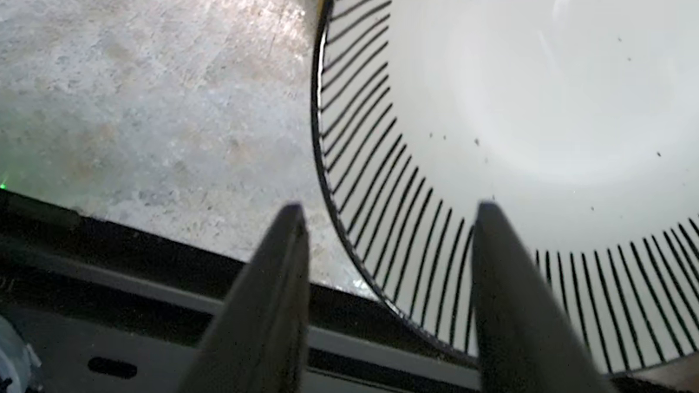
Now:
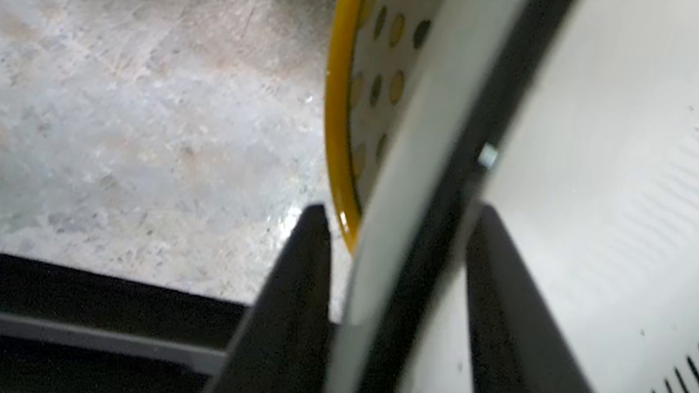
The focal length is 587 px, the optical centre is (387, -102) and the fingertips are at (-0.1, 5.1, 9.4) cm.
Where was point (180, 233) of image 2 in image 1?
[231, 209]
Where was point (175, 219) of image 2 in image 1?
[227, 197]
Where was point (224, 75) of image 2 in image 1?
[257, 84]
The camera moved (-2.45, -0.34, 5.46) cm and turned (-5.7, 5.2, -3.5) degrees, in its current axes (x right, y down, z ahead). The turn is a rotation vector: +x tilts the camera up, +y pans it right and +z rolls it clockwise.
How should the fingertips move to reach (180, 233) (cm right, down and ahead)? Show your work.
Match in image 1: (231, 209)
Lens distortion: small
Without the rotation = (231, 209) rotated by (5.7, -5.2, 3.5) degrees = (164, 134)
Shift in y = 134 − 233 = -99 px
Pixels from centre = 134 − (-102) = 236 px
Depth = (focal length × move down − pixels from centre × move ahead) ÷ shift = (587 × (-0.34) − 236 × 5.46) ÷ (-99) = (-199.58 − 1288.56) ÷ (-99) = -1488.14 ÷ (-99) = 15.0 cm
Right of the camera ≈ -5.3 cm
Down from the camera ≈ 8.0 cm
From the fingertips = (right, down, depth) − fingertips = (-5.3, 8.0, 15.0) − (-0.1, 5.1, 9.4) = (-5.2, 2.9, 5.6) cm
Between the fingers? no
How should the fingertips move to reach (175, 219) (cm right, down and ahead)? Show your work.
Match in image 1: (227, 197)
Lens distortion: small
Without the rotation = (227, 197) rotated by (5.7, -5.2, 3.5) degrees = (160, 123)
Shift in y = 123 − 219 = -96 px
Pixels from centre = 123 − (-102) = 225 px
Depth = (focal length × move down − pixels from centre × move ahead) ÷ shift = (587 × (-0.34) − 225 × 5.46) ÷ (-96) = (-199.58 − 1228.5) ÷ (-96) = -1428.08 ÷ (-96) = 14.9 cm
Right of the camera ≈ -5.4 cm
Down from the camera ≈ 7.6 cm
From the fingertips = (right, down, depth) − fingertips = (-5.4, 7.6, 14.9) − (-0.1, 5.1, 9.4) = (-5.3, 2.5, 5.5) cm
Between the fingers? no
